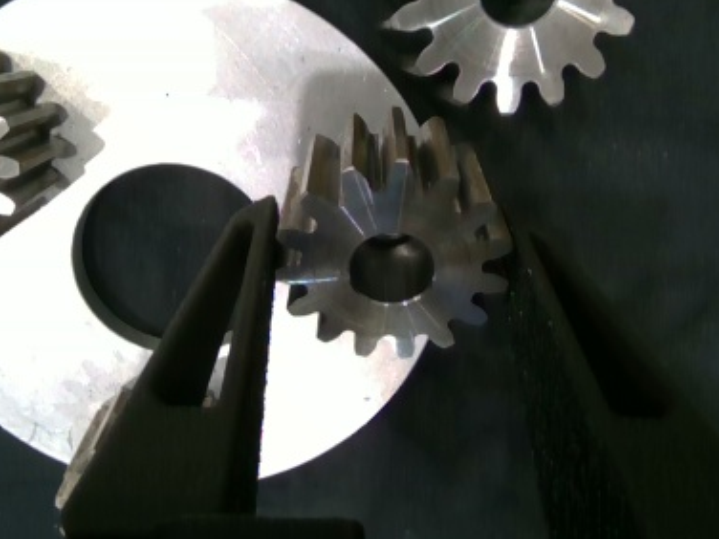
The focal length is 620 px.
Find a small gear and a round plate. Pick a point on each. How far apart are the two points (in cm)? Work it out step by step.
Small gear: pixel (389, 258), depth ≈ 11.3 cm
Round plate: pixel (25, 377), depth ≈ 16.6 cm
Gap in the image plane ≈ 9.8 cm
Depth gap = 16.6 - 11.3 = 5.3 cm
Distance = √(gap in the image plane² + depth gap²) = √(9.8² + 5.3²) = 11.1 cm
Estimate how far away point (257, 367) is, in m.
0.087
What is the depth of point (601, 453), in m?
0.074
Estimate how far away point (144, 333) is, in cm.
16.7
